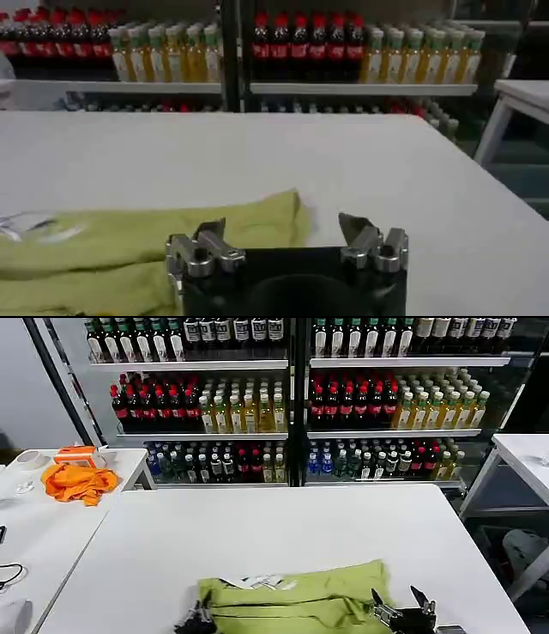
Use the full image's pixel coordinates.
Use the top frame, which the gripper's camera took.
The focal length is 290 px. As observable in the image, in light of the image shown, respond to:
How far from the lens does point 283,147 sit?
0.52 metres

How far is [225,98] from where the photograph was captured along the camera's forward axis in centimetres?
105.8

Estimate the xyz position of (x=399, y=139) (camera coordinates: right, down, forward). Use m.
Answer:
(0.239, -0.047, 0.557)

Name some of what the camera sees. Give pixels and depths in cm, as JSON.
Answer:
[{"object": "shirt", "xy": [129, 249], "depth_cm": 30.7}]

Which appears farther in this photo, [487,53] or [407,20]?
[407,20]

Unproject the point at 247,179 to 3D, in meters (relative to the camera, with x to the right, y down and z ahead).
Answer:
(-0.046, 0.024, 0.427)

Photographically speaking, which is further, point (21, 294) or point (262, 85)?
point (262, 85)

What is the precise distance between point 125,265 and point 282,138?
34.2 centimetres

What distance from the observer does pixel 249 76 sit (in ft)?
3.62

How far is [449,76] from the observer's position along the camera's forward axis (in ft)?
3.59

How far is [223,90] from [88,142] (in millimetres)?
601

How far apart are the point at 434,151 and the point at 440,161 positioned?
0.132 feet

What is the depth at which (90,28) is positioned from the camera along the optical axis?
1.07 meters

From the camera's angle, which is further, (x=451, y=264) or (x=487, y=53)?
(x=487, y=53)

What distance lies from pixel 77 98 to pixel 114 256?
1.38m

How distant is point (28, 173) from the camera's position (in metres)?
0.43

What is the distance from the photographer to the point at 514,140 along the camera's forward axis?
6.824ft

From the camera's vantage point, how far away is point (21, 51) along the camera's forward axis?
1097mm
